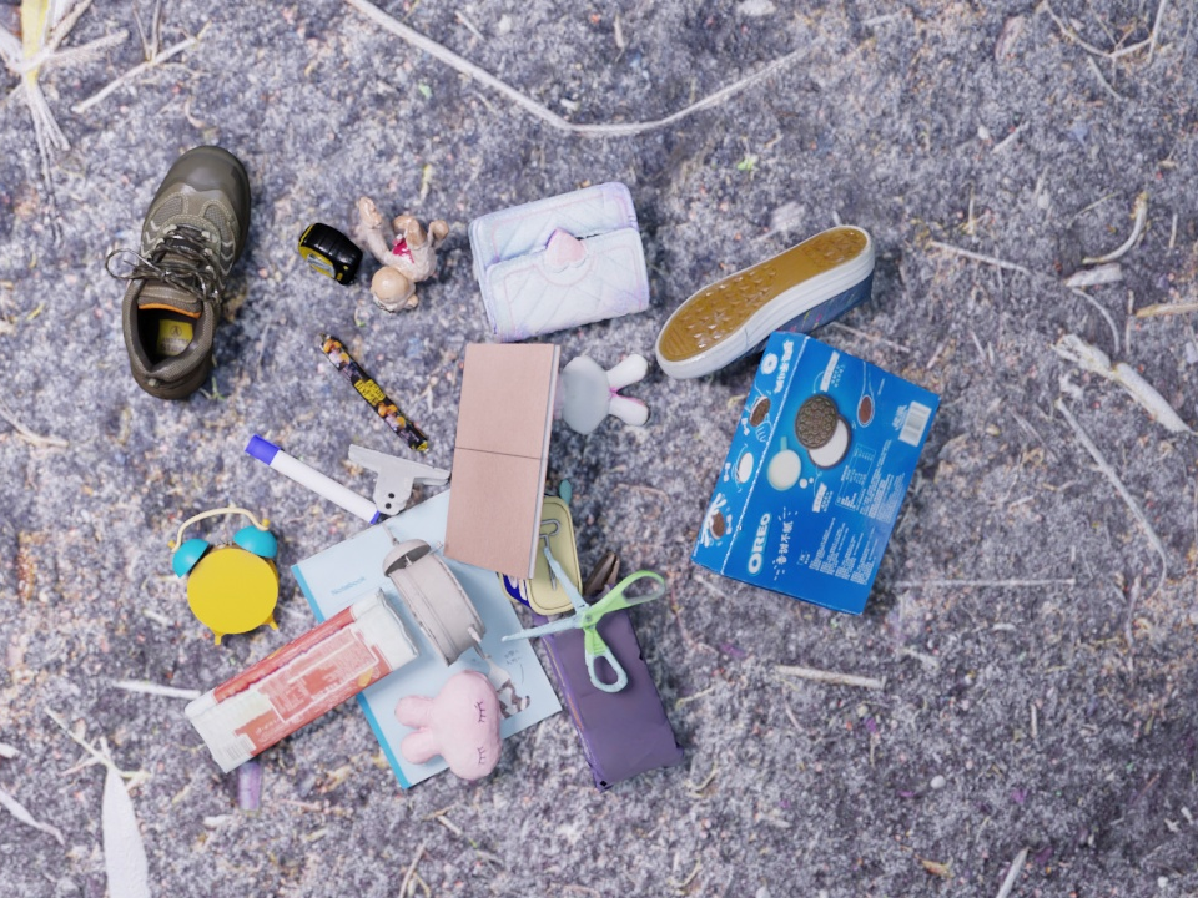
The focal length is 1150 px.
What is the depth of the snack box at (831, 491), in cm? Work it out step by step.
Edge pixels: (858, 356), (770, 591)
Real size across the line of sight ≈ 24.3 cm
Size in the image = √((858 - 770)² + (591 - 356)²) = 251 px
Depth = focal length × real size / size in the image = 1150 × 24.3 / 251 = 111.3 cm
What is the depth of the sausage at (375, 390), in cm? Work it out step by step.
Edge pixels: (320, 334), (425, 451)
Real size across the line of sight ≈ 15.2 cm
Size in the image = √((425 - 320)² + (451 - 334)²) = 157 px
Depth = focal length × real size / size in the image = 1150 × 15.2 / 157 = 111.3 cm
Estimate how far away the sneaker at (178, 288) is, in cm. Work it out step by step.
Edge pixels: (212, 145), (145, 392)
Real size across the line of sight ≈ 22.7 cm
Size in the image = √((212 - 145)² + (392 - 145)²) = 256 px
Depth = focal length × real size / size in the image = 1150 × 22.7 / 256 = 102.0 cm
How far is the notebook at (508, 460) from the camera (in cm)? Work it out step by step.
Edge pixels: (516, 344), (489, 570)
Real size across the line of sight ≈ 21.2 cm
Size in the image = √((516 - 489)² + (570 - 344)²) = 228 px
Depth = focal length × real size / size in the image = 1150 × 21.2 / 228 = 106.9 cm
